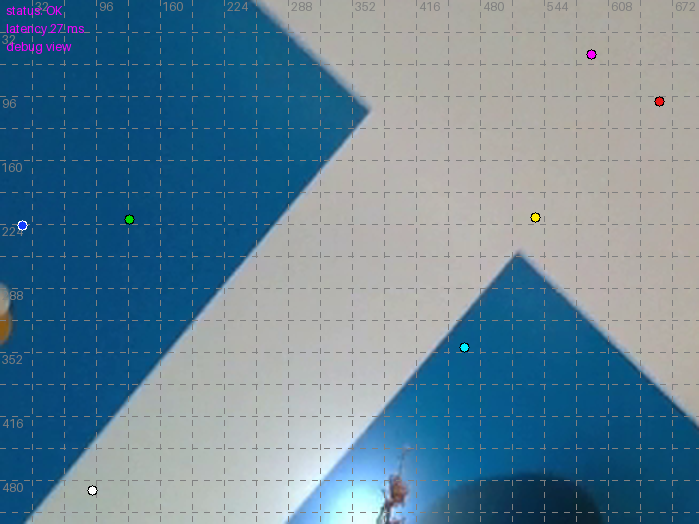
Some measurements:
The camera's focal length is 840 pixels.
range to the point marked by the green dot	458 millimeters
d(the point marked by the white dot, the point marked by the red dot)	407 millimeters
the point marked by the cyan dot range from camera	512 millimeters
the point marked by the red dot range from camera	511 millimeters
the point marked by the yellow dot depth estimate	507 millimeters
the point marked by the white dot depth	479 millimeters
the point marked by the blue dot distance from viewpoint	448 millimeters
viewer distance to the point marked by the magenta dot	497 millimeters
